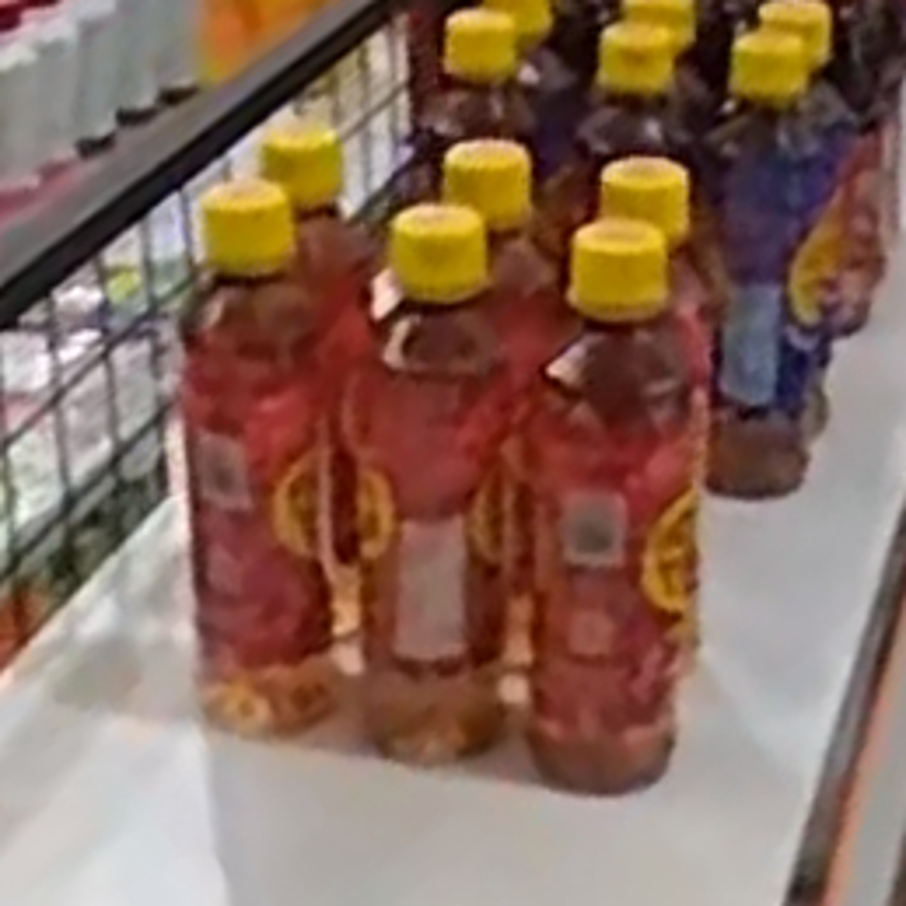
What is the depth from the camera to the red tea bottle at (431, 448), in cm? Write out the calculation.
Edge pixels: (441, 200), (420, 763)
Physical span parallel to the image plane ≈ 19.7 cm
Apparent span = sqrt((441 - 420)^2 + (763 - 200)^2) = 563 px
Focal length ≈ 2390 px
Depth = focal length * physical span / apparent span = 2390 * 19.7 / 563 = 83.6 cm
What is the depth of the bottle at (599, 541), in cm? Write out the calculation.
Edge pixels: (610, 215), (610, 793)
Physical span parallel to the image plane ≈ 19.7 cm
Apparent span = 793 - 215 = 578 px
Depth = focal length * physical span / apparent span = 2390 * 19.7 / 578 = 81.5 cm
